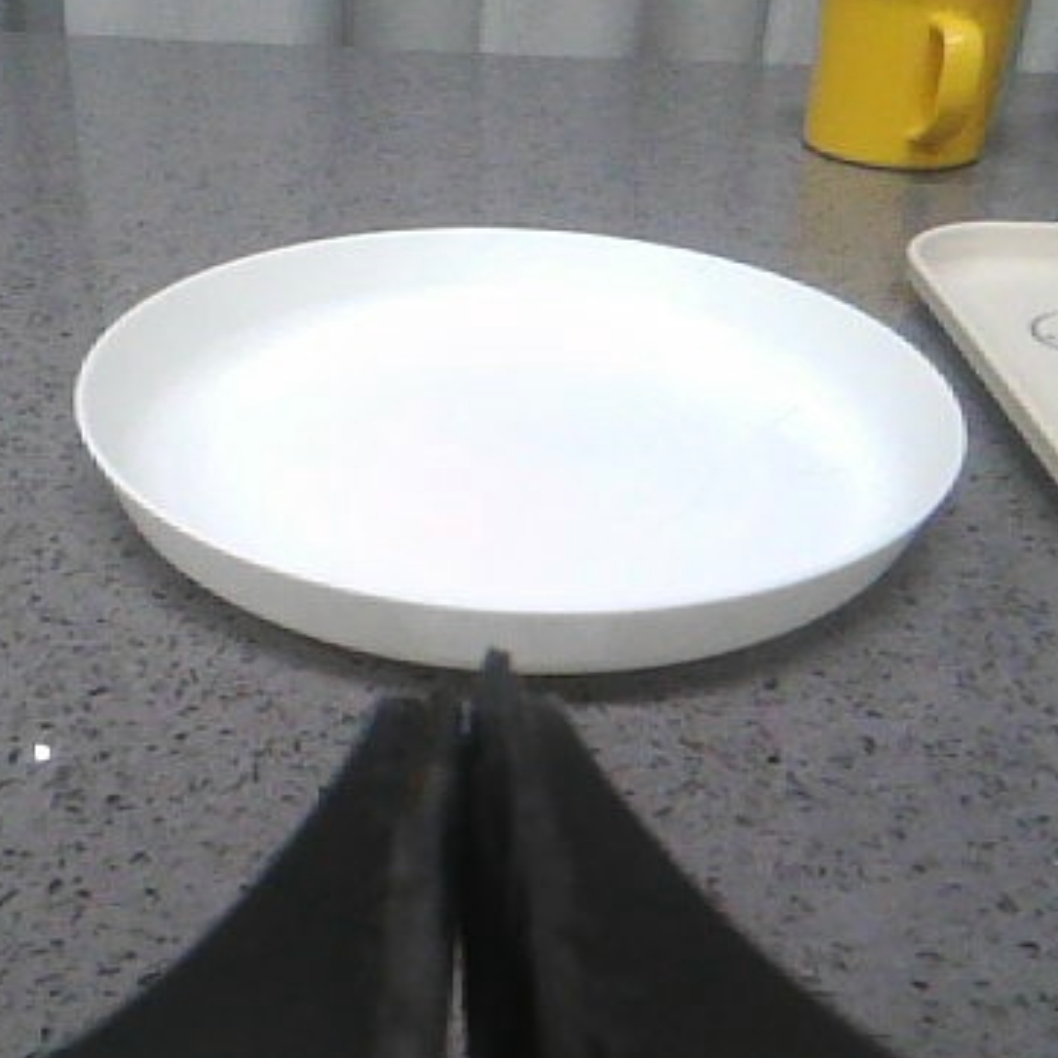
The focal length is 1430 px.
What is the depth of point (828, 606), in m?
0.253
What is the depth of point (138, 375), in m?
0.318
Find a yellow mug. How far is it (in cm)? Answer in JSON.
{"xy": [916, 18], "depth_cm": 50.2}
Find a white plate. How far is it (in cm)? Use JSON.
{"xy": [571, 451], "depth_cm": 32.1}
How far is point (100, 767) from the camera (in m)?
0.220
